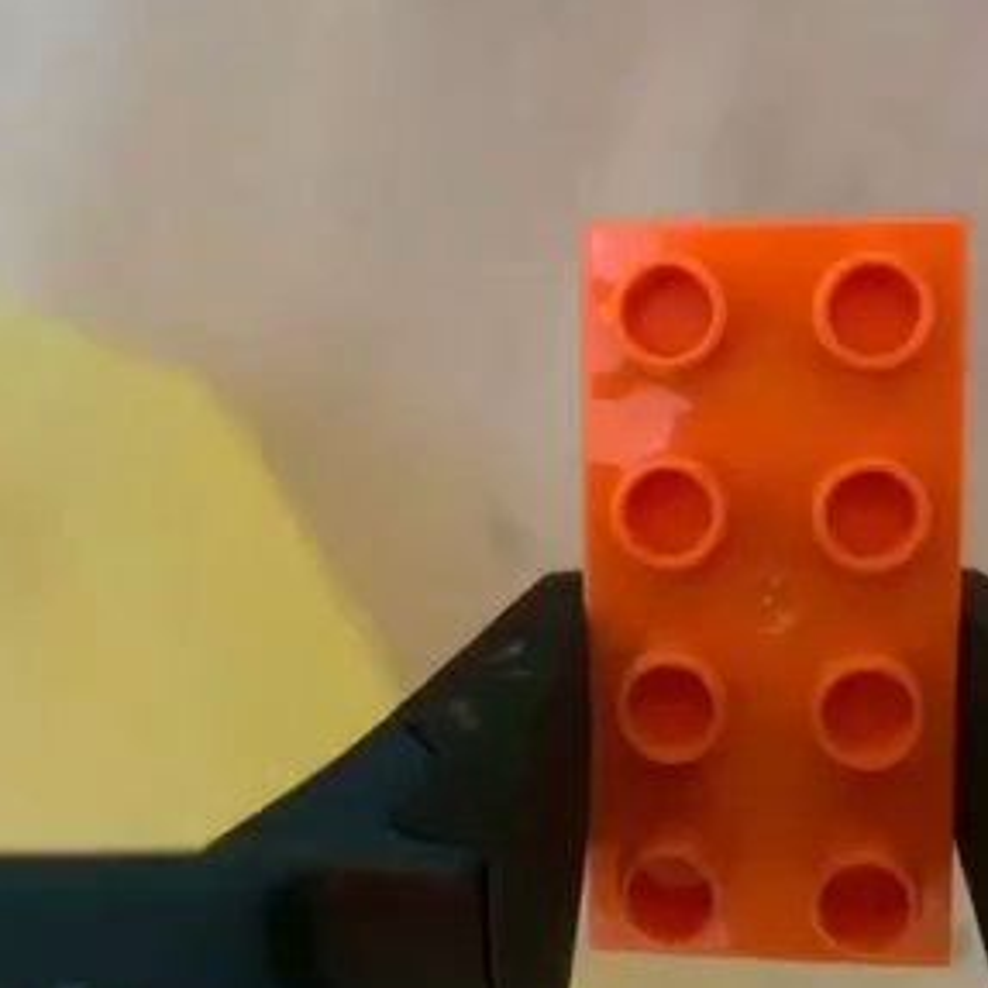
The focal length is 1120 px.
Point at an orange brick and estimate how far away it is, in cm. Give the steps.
Position in the image: (772, 590)
Edge pixels: (774, 222), (774, 958)
Apparent size = 958 − 222 = 736 px
Real size ≈ 6.3 cm
Depth = focal length × real size ÷ apparent size = 1120 × 6.3 ÷ 736 = 9.6 cm
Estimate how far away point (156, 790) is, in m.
0.207
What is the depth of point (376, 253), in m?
0.199
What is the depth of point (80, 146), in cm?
20.9
